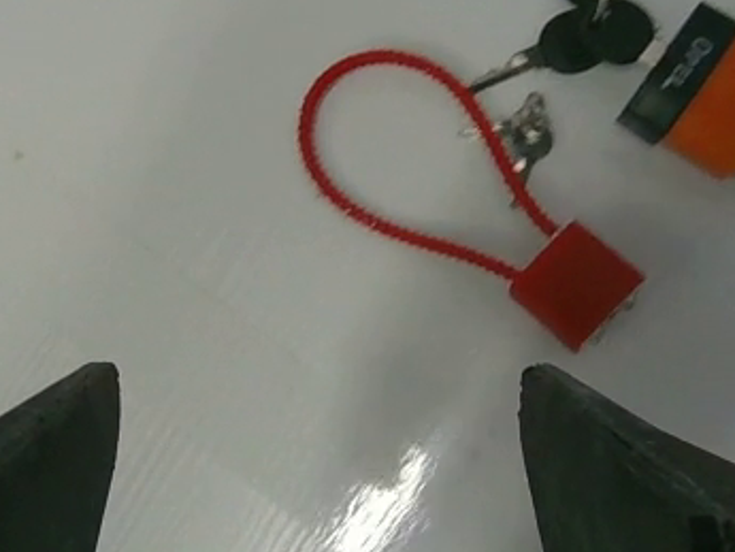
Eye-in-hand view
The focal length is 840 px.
Does the padlock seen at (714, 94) come after or before the image centre in a right-to-left scan?
Before

In a vertically flipped version of this photo, is the padlock on the left or right?
Right

